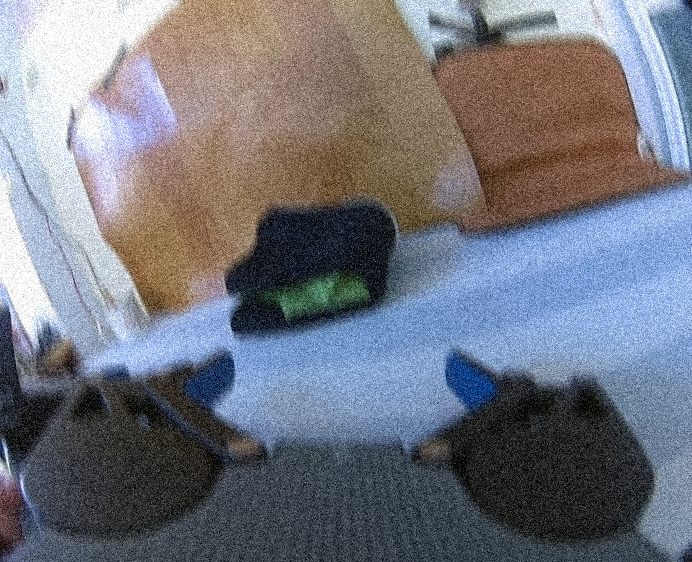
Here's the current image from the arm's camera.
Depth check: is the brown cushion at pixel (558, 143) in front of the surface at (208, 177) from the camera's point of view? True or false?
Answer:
True.
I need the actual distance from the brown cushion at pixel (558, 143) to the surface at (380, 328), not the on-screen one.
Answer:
40 cm.
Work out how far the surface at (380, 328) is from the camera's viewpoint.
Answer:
26 cm.
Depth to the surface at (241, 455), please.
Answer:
5 cm.
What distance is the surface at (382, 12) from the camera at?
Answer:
36 cm.
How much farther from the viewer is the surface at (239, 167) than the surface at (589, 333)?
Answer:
37 cm.
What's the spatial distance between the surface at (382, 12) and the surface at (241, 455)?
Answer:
54 cm.
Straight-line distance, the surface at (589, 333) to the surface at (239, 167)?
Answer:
54 cm.
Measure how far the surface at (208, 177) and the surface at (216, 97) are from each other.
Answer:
15 cm.
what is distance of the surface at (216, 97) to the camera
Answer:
46 cm.
